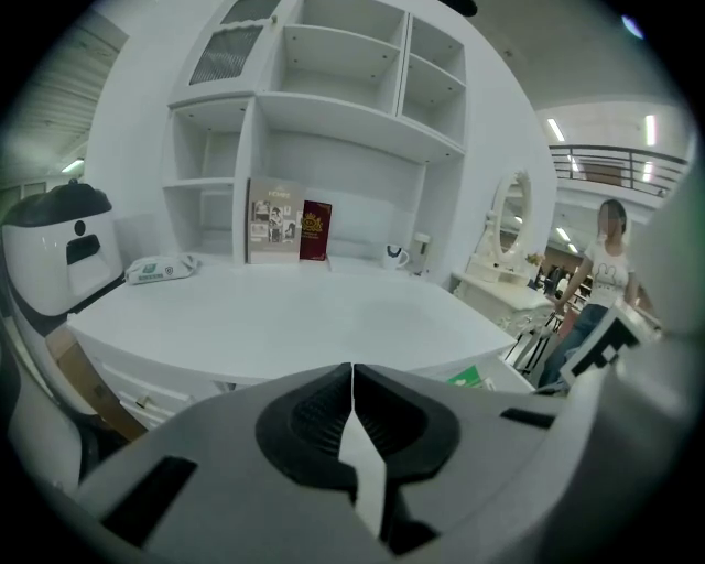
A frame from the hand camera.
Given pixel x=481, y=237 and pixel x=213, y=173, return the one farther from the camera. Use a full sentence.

Between pixel x=481, y=237 and pixel x=213, y=173, the more distant from the lens is pixel x=481, y=237.

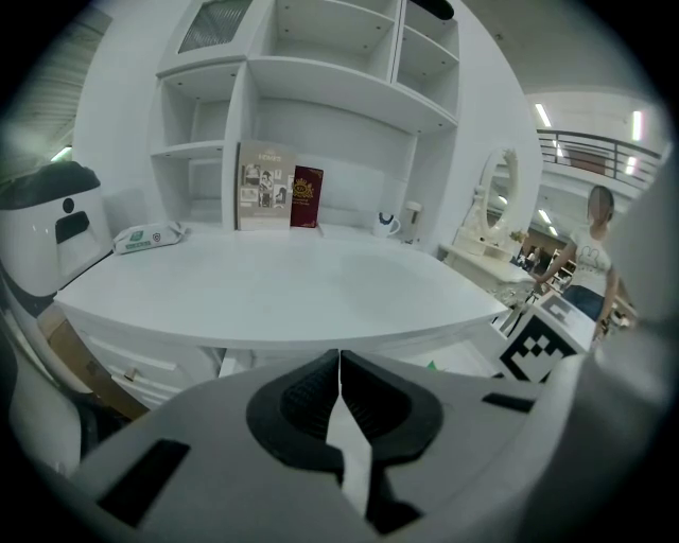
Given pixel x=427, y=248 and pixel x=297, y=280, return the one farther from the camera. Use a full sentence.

Between pixel x=427, y=248 and pixel x=297, y=280, the more distant from the lens is pixel x=427, y=248.

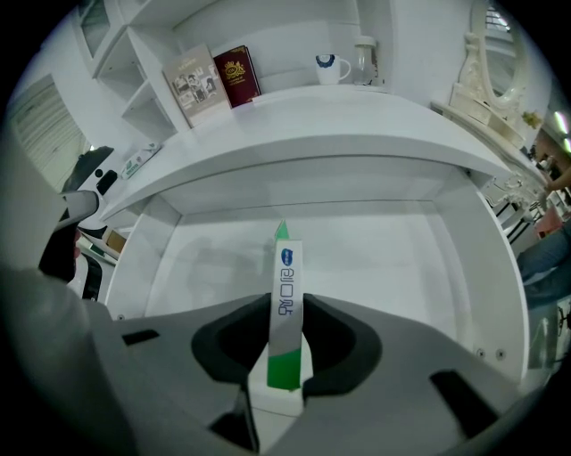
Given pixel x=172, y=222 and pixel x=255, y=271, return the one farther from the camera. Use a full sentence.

Between pixel x=172, y=222 and pixel x=255, y=271, the more distant from the lens is pixel x=172, y=222.

